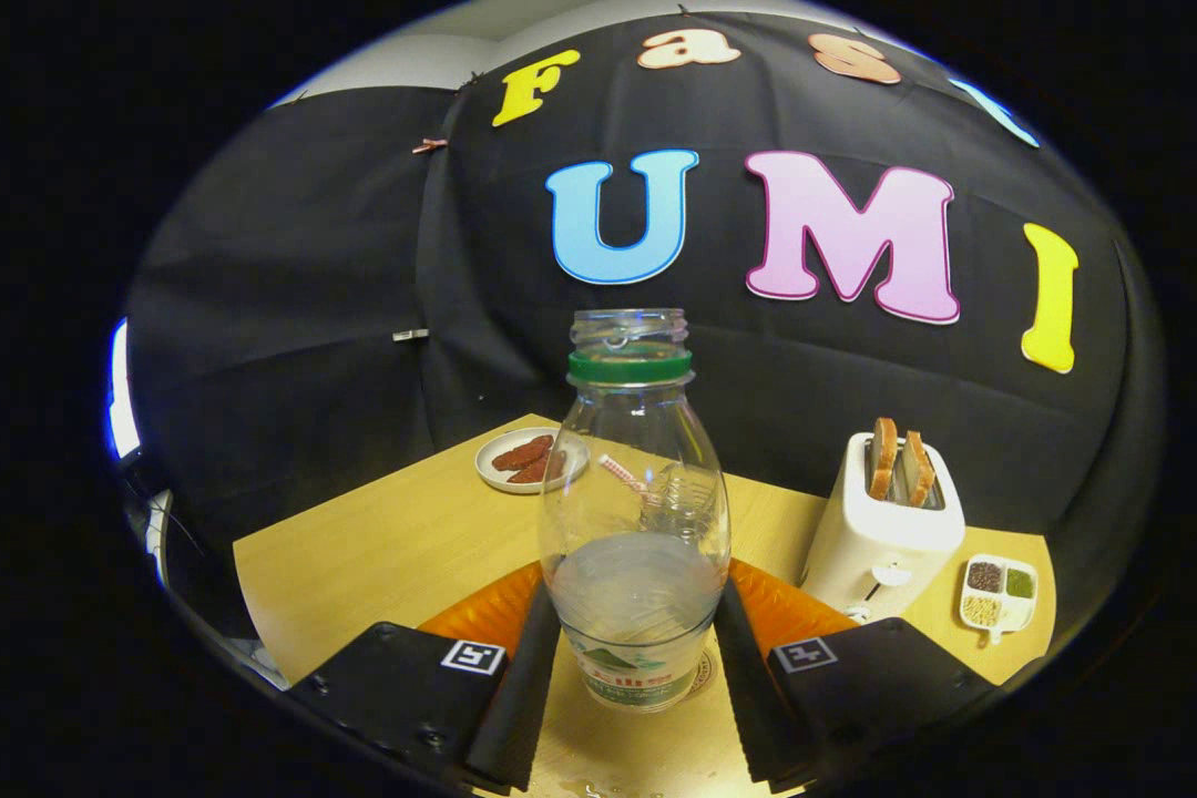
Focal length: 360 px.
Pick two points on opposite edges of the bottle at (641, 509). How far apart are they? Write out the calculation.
Real size ≈ 5.3 cm
Edges: (545, 509), (728, 509)
Apparent size = 728 − 545 = 183 px
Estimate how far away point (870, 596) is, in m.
0.219
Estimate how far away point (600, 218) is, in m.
0.588
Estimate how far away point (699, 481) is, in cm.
9.5
